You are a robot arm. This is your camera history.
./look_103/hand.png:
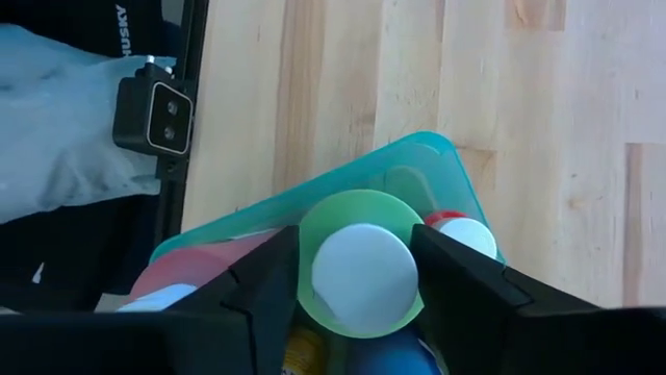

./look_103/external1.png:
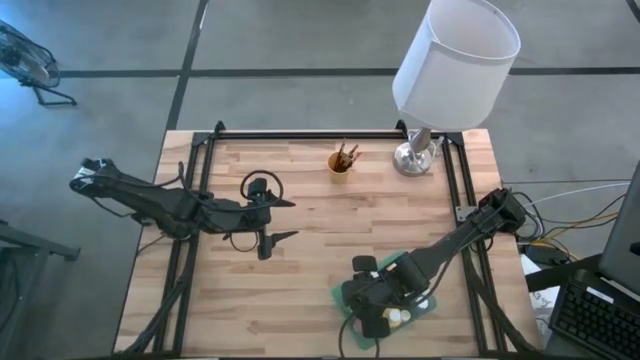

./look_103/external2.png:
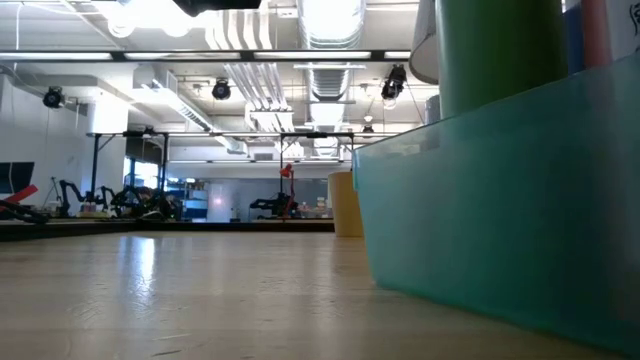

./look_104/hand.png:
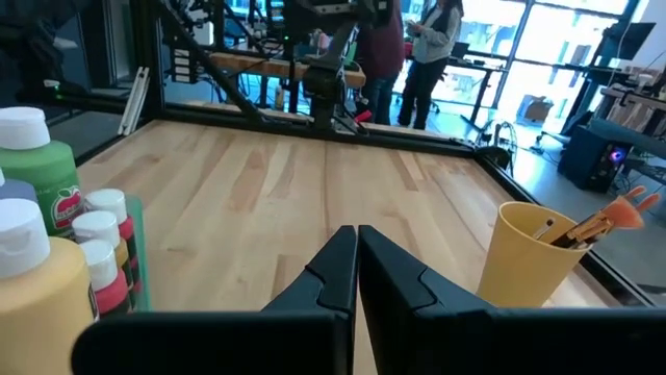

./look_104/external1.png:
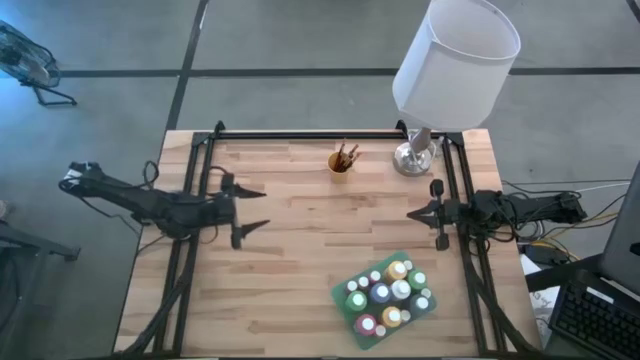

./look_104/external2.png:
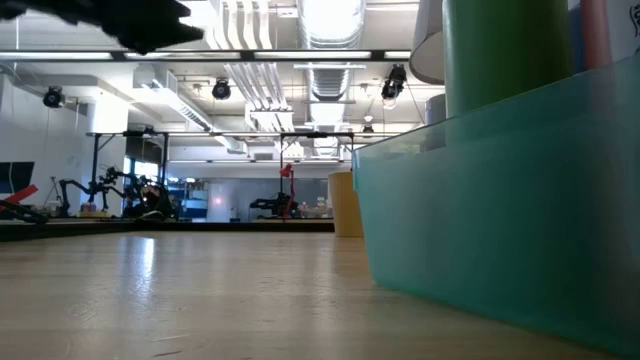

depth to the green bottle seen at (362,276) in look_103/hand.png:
95 mm.
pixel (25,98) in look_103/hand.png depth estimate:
361 mm.
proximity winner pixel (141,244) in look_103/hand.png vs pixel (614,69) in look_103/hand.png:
Pixel (614,69) in look_103/hand.png.
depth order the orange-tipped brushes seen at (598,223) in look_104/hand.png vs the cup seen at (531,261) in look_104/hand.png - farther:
The cup.
